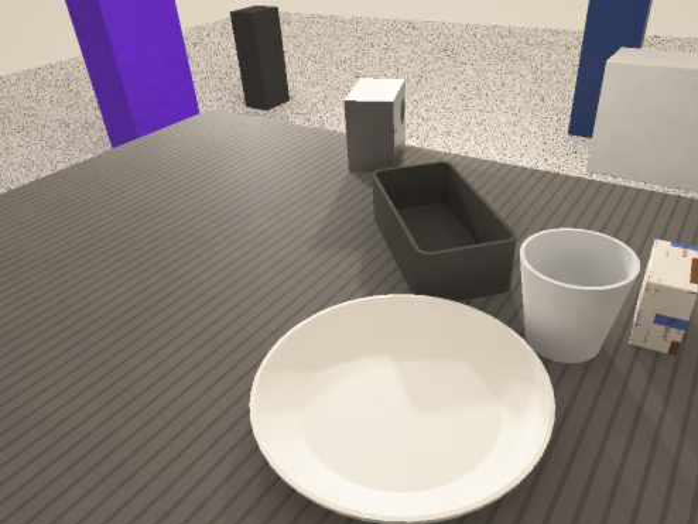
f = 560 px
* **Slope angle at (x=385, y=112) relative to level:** 90°
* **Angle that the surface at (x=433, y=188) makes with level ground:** 90°
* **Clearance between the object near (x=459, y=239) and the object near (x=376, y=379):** 0.016m
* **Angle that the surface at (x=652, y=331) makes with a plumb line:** 0°
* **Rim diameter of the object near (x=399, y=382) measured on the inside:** 0.193m
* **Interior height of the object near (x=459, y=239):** 0.049m
